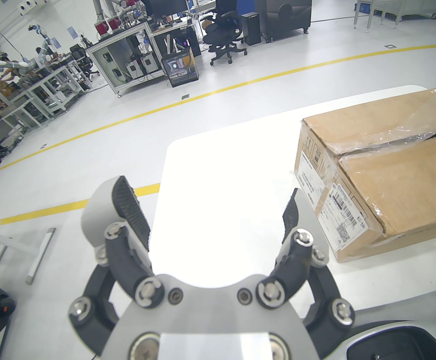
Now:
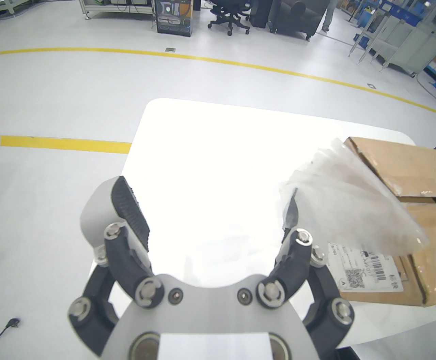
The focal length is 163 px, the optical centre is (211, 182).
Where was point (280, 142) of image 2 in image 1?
[272, 140]
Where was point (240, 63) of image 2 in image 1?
[246, 82]
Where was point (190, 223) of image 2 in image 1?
[204, 221]
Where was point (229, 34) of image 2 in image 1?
[230, 62]
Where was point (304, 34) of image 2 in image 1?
[301, 29]
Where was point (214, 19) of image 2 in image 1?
[214, 56]
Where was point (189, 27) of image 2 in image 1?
[195, 72]
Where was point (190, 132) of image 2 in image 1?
[198, 157]
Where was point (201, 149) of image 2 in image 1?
[207, 167]
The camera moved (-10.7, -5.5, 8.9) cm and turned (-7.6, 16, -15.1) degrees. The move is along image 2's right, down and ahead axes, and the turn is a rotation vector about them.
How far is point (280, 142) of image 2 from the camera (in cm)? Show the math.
Match in image 1: (272, 140)
Lens distortion: small
Corrected for the turn = (272, 140) rotated by (7.6, -16, 15.1) degrees = (237, 131)
Disparity in x = 237 - 280 = -43 px
Pixels from centre = 237 - 211 = 26 px
Depth = (focal length * move right - pixels from centre * move ahead) / disparity = (163 * (-10.7) - 26 * 8.9) / (-43) = (-1744.1 - 231.4) / (-43) = -1975.5 / (-43) = 45.9 cm
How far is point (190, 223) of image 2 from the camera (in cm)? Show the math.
Match in image 1: (204, 221)
Lens distortion: small
Corrected for the turn = (204, 221) rotated by (7.6, -16, 15.1) degrees = (150, 191)
Disparity in x = 150 - 190 = -40 px
Pixels from centre = 150 - 211 = -61 px
Depth = (focal length * move right - pixels from centre * move ahead) / disparity = (163 * (-10.7) - (-61) * 8.9) / (-40) = (-1744.1 - (-542.9)) / (-40) = -1201.2 / (-40) = 30.0 cm
